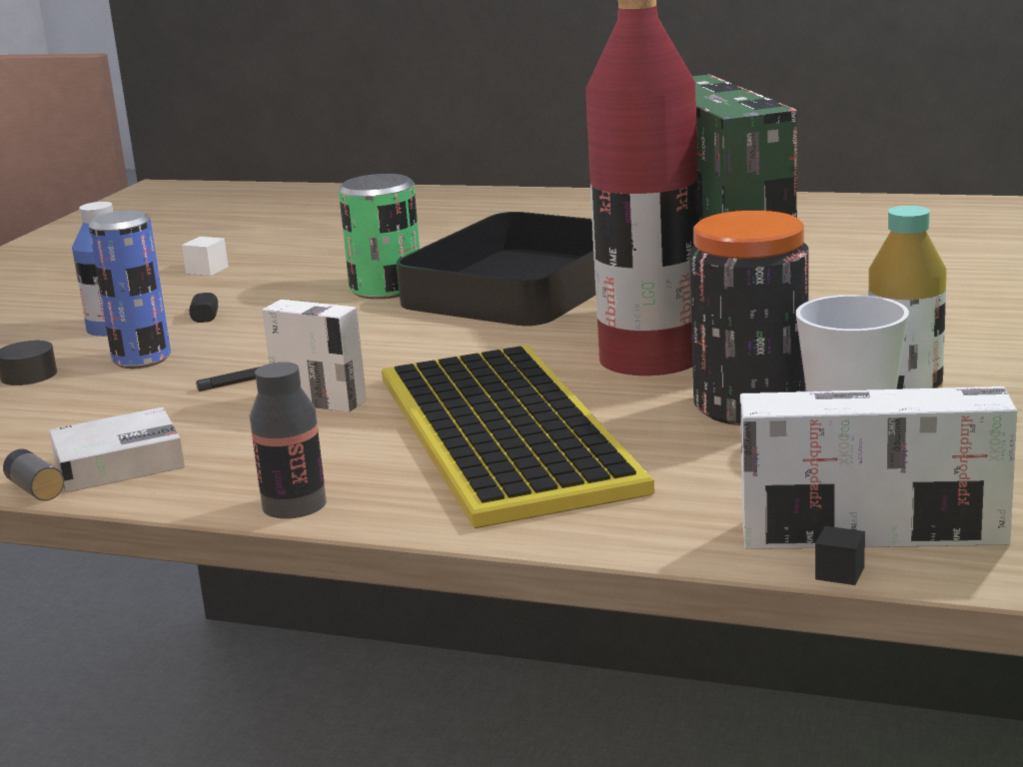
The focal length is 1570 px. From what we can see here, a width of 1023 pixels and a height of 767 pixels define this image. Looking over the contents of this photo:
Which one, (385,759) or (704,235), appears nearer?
(704,235)

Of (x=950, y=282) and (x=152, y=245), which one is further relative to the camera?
(x=950, y=282)

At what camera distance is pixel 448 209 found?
6.079 ft

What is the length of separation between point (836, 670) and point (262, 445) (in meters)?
1.171

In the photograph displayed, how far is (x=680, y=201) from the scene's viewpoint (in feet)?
4.119

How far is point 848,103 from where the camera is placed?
1763mm

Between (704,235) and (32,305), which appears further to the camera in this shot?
(32,305)

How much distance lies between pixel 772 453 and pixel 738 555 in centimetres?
7.1

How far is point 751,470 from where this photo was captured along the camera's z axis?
98.2 centimetres

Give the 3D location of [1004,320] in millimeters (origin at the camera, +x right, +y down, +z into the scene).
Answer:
(430, -55, 1368)

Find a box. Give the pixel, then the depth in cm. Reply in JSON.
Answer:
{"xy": [319, 350], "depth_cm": 126.0}

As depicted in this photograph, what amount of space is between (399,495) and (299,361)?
20.9cm

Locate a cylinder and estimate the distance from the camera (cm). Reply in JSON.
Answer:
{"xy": [27, 363], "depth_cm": 137.7}

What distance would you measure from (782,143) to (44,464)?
61.5cm

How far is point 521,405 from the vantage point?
122.0cm

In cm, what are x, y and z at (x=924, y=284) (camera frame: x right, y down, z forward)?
(30.5, -7.3, 115.9)

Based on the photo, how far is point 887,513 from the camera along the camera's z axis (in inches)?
38.72

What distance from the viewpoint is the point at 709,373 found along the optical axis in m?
1.184

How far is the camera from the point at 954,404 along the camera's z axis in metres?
0.964
